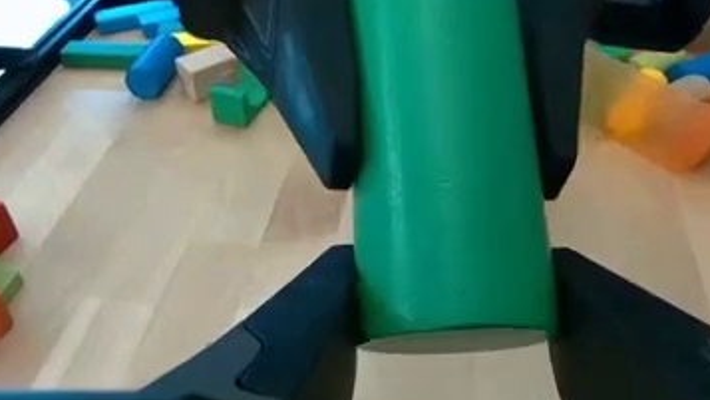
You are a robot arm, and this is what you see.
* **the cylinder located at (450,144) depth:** 9.1 cm
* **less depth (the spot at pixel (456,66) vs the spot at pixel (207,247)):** The spot at pixel (456,66)
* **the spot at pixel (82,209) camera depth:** 44.9 cm
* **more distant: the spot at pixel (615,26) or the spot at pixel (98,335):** The spot at pixel (98,335)
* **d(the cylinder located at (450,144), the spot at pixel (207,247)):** 35.0 cm
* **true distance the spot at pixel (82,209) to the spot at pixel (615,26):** 37.9 cm
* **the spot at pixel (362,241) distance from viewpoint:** 9.5 cm
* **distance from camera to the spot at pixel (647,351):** 6.9 cm
